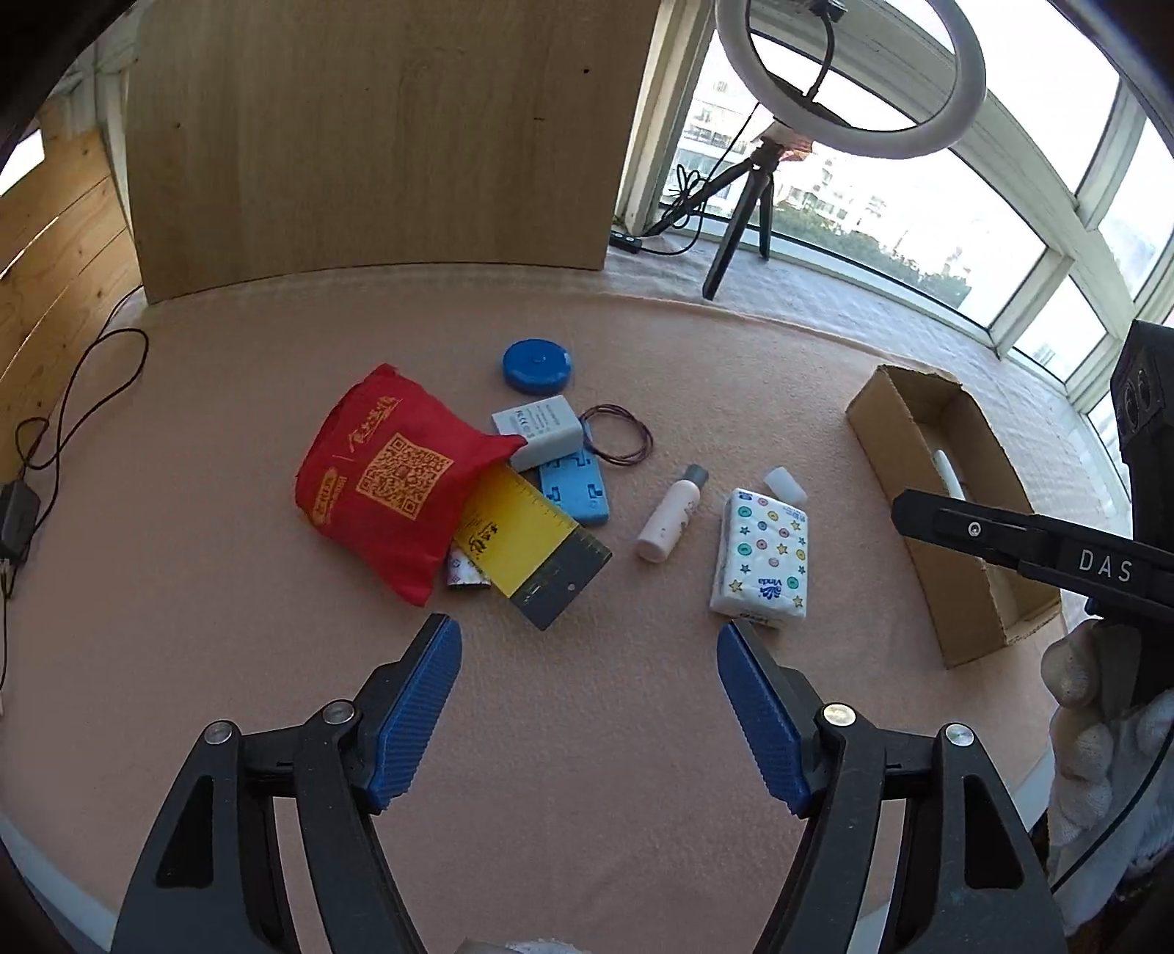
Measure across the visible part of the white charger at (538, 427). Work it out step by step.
Physical size ≈ 3.8 cm
Edge pixels: (530, 403), (550, 462)
Apparent size = √((550 - 530)² + (462 - 403)²) = 62 px
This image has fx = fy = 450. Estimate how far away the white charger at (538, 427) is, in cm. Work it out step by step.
Depth = focal length × physical size / apparent size = 450 × 3.8 / 62 = 27.6 cm
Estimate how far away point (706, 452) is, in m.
0.309
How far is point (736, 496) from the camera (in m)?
0.263
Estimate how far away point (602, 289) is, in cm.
39.8
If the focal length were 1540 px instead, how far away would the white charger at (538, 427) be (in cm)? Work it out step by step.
Depth = focal length × physical size / apparent size = 1540 × 3.8 / 62 = 94.4 cm
